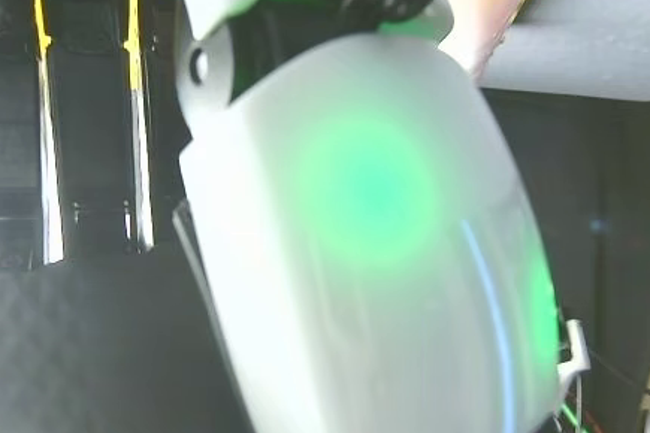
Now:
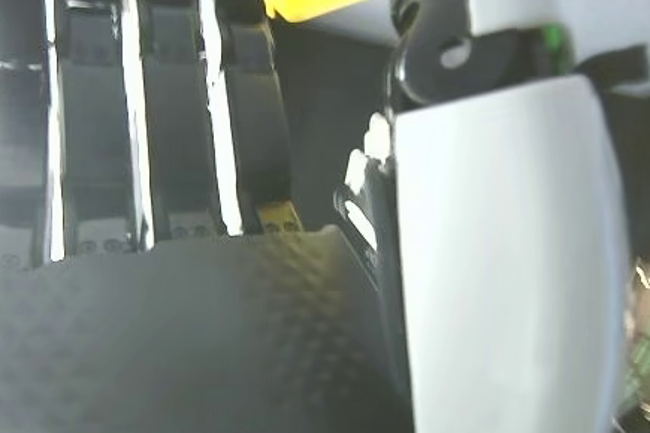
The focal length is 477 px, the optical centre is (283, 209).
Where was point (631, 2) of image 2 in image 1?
[624, 40]
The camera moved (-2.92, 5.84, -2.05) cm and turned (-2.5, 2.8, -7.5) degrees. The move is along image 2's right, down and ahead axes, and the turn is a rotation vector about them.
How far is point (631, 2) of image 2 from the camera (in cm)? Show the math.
Match in image 1: (624, 40)
Lens distortion: too large to triangulate
Depth by eye ≈ 36.0 cm
